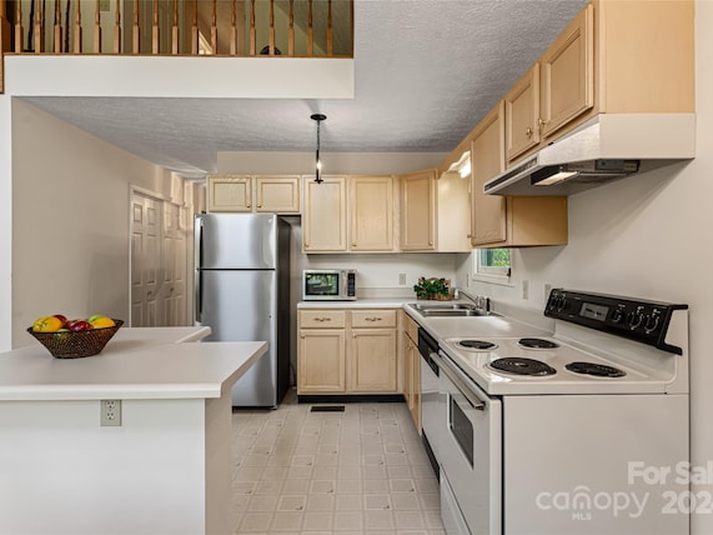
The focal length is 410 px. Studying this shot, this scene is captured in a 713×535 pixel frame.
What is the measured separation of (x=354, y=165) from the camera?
426 cm

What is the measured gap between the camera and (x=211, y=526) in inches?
56.0

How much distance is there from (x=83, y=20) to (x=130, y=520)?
4.02 meters

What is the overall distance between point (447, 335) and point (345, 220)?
6.79ft

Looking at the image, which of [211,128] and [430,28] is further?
[211,128]

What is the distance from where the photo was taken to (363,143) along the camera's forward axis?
3.91 m

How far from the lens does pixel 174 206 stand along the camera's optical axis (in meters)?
5.67

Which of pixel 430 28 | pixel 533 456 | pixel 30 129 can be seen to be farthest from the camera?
pixel 30 129

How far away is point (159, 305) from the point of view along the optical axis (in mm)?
5187

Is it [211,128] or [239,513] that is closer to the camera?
[239,513]

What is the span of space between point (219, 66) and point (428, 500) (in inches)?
120

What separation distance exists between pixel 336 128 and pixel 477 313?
6.34 feet

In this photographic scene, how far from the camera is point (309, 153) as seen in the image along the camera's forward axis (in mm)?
4247

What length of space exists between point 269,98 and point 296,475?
2.51m

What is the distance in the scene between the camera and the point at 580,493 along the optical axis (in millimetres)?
1296

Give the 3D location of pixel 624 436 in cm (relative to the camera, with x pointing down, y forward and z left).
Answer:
(55, 131, -86)

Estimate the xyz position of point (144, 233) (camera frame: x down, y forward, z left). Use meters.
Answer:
(-0.41, 4.82, 2.51)

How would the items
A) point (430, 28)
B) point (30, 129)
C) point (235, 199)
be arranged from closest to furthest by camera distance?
1. point (430, 28)
2. point (30, 129)
3. point (235, 199)

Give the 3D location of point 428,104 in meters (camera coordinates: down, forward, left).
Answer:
(-1.18, 2.94, -0.52)

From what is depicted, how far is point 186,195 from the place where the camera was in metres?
6.07

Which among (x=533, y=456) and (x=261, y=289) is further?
(x=261, y=289)

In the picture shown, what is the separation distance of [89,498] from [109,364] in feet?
1.40

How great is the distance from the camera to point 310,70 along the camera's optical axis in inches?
111
